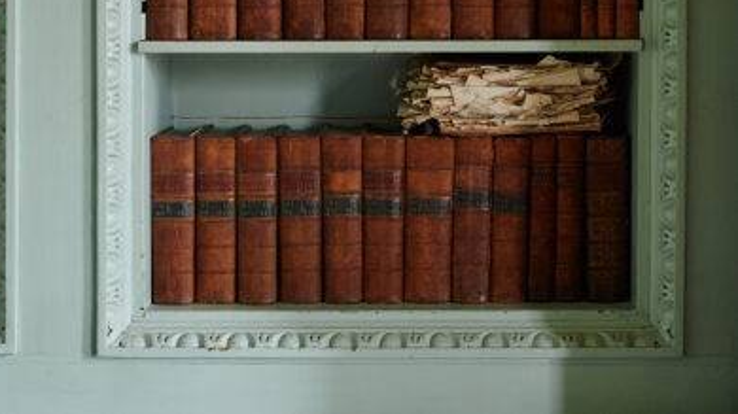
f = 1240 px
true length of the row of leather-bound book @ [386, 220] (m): 0.6
